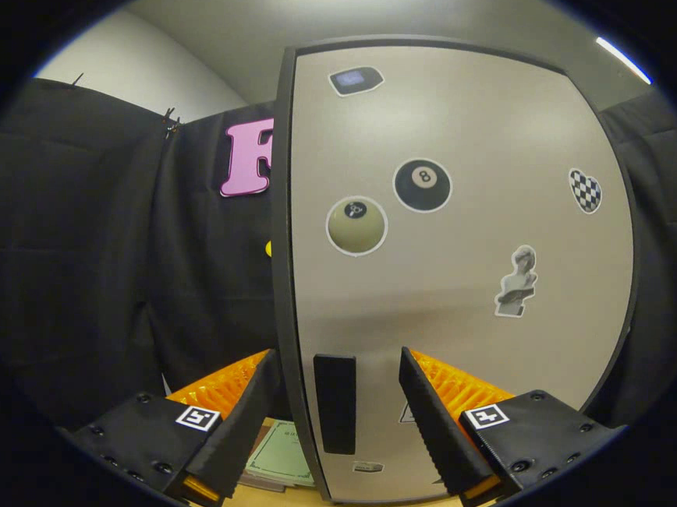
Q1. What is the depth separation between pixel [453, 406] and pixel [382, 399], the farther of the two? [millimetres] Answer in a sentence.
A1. The gap is 109 millimeters.

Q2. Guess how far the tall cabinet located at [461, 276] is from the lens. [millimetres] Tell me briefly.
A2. About 176 millimeters from the camera.

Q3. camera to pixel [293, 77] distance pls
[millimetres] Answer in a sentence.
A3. I'd estimate 202 millimeters.

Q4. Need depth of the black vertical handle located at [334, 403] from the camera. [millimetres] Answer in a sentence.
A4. That's 186 millimeters.

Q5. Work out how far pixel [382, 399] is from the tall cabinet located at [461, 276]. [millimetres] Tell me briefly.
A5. 140 millimeters or so.

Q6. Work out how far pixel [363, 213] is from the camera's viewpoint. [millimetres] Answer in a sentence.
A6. I'd estimate 190 millimeters.

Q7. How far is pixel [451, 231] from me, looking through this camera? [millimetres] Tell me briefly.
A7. Close to 177 millimeters.

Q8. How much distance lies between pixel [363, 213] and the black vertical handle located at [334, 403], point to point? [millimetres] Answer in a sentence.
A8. I'd say 189 millimeters.

